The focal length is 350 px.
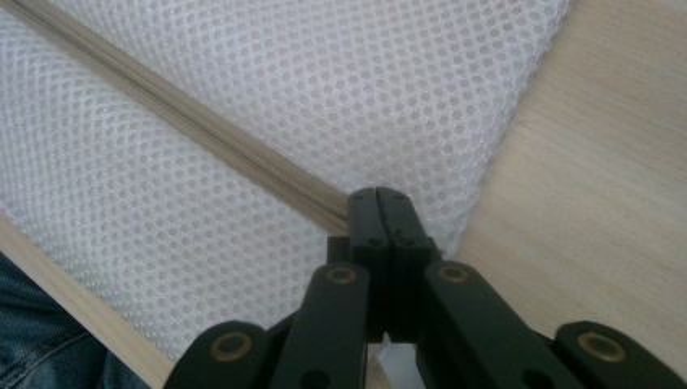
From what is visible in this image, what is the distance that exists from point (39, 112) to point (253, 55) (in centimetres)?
10.1

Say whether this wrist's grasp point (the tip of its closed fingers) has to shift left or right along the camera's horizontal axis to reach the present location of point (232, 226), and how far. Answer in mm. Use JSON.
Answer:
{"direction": "left", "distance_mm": 41}

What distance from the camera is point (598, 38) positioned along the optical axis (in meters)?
0.114

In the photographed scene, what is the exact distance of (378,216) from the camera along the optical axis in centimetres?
8.1

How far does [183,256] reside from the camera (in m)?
0.106

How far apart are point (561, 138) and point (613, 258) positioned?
0.135ft

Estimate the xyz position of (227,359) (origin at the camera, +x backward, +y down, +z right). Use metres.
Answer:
(-0.050, 0.023, -0.016)

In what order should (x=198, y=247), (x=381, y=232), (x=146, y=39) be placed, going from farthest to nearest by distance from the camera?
(x=146, y=39)
(x=198, y=247)
(x=381, y=232)

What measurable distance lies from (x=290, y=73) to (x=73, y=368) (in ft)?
0.726

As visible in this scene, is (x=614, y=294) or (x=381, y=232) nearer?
(x=381, y=232)

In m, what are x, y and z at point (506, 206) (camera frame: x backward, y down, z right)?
(-0.116, 0.004, 0.054)

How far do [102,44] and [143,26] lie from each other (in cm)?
2.4

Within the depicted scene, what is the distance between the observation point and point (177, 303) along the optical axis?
0.106 m

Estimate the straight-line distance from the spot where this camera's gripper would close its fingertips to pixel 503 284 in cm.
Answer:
5.0

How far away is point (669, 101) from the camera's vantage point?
10.8 centimetres

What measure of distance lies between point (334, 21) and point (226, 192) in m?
0.069

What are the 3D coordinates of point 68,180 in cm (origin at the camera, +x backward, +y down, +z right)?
(-14.0, -0.5, -11.0)

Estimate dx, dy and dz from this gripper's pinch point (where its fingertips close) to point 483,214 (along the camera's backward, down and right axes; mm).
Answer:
(-6, 0, 39)

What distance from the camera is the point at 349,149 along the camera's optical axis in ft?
0.327

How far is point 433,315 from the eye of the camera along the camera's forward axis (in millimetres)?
62

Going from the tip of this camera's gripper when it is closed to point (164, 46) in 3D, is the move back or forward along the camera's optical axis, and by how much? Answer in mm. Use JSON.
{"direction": "forward", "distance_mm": 29}

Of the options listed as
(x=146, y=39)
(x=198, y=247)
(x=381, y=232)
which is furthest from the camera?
(x=146, y=39)

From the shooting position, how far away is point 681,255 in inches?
4.12

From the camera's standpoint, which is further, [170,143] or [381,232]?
[170,143]

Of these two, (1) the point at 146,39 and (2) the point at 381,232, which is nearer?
(2) the point at 381,232

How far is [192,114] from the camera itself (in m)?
0.140

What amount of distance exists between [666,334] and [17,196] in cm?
23.6
